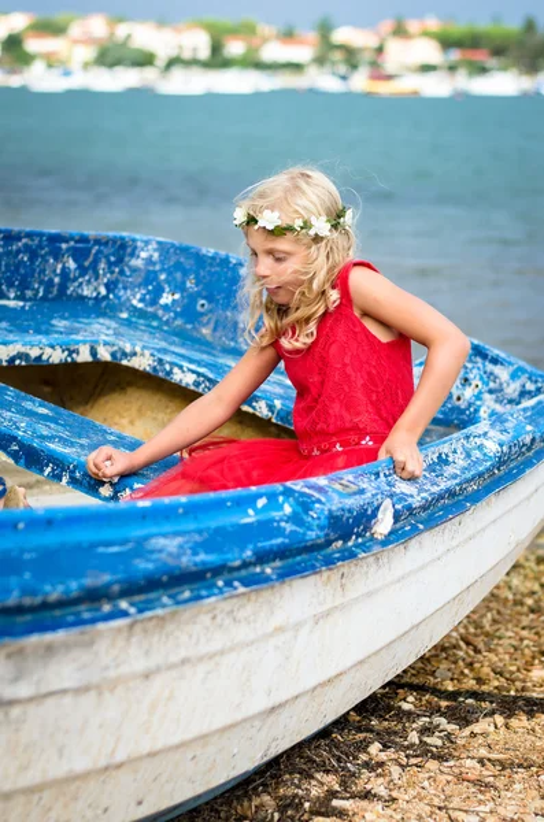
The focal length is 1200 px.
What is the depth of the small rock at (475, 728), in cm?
323.6
